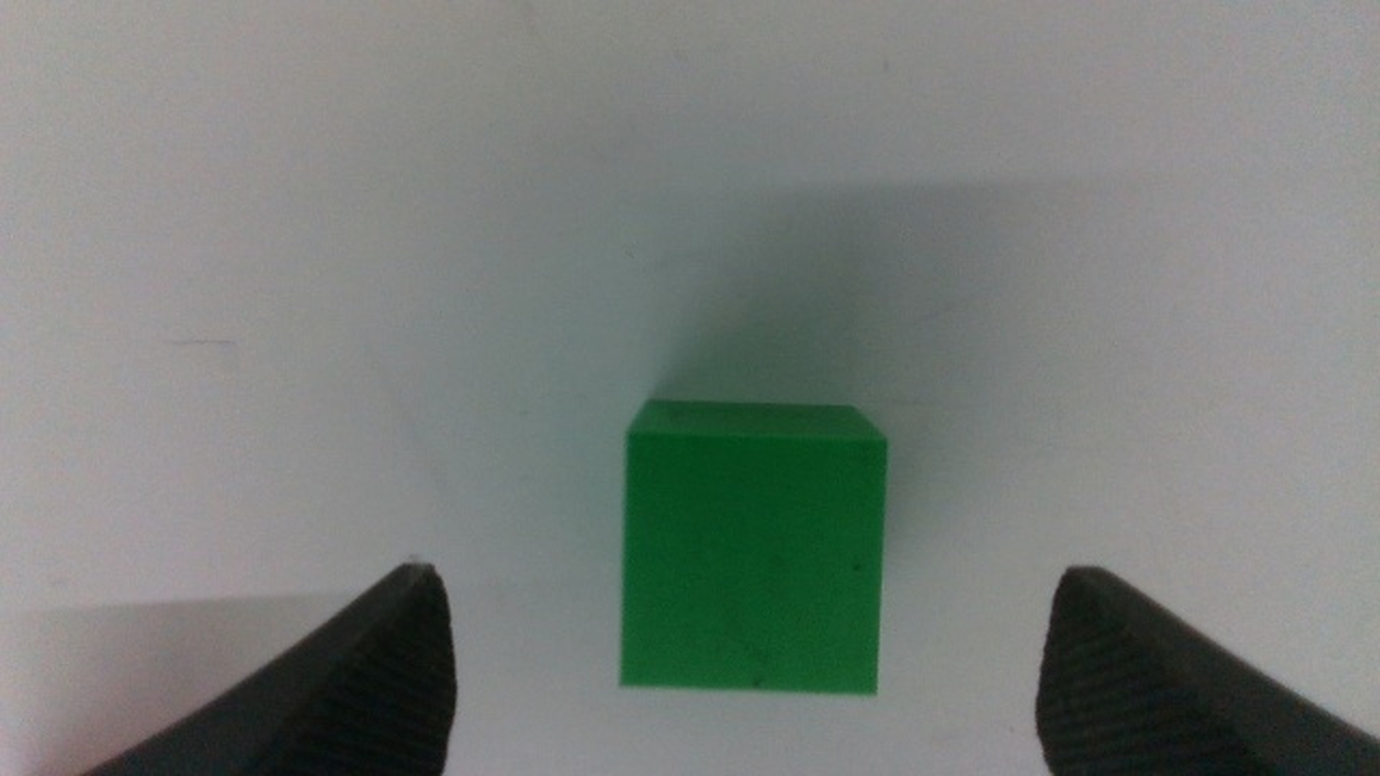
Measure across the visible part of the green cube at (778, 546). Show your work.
Real span ≈ 4.7 cm
Endpoints: (626, 542), (880, 550)
Apparent span = √((880 - 626)² + (550 - 542)²) = 254 px
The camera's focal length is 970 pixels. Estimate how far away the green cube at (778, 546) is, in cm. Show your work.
Depth = focal length · real span / apparent span = 970 · 4.7 / 254 = 17.9 cm
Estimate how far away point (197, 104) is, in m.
0.220
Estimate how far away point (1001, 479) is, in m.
0.228
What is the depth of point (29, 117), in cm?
21.9
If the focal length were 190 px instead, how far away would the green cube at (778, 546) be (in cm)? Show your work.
Depth = focal length · real span / apparent span = 190 · 4.7 / 254 = 3.5 cm
